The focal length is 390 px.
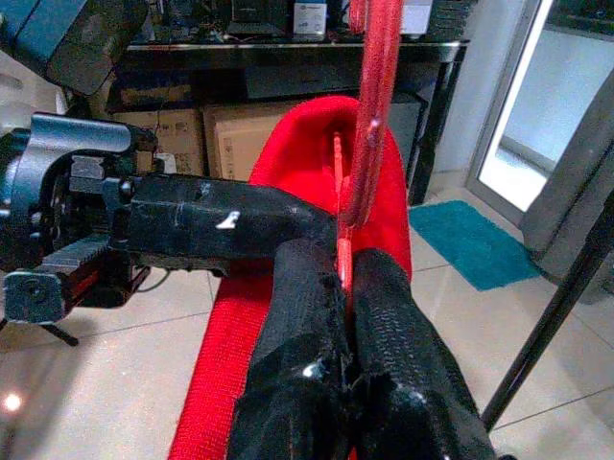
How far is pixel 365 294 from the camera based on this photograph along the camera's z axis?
74mm

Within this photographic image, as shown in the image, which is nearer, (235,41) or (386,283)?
(386,283)

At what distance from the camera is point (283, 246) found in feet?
0.290

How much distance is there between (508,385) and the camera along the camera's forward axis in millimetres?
625

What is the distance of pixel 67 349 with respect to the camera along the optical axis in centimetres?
96.7

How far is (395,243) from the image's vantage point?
14.5 cm

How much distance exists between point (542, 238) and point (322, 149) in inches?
45.42

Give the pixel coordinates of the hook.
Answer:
(369, 114)

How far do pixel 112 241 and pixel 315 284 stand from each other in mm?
82

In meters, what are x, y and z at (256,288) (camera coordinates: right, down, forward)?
(-0.017, 0.021, 0.127)

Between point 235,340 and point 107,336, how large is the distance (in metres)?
1.029

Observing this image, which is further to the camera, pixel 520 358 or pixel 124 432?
pixel 124 432

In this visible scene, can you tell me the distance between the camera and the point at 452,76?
46.22 inches

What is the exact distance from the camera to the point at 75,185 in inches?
4.95

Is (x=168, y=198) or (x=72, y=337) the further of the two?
(x=72, y=337)

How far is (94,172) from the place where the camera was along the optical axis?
12.6 centimetres

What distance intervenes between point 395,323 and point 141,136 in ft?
0.382

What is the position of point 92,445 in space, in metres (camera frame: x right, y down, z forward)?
(-0.469, 0.480, 0.835)
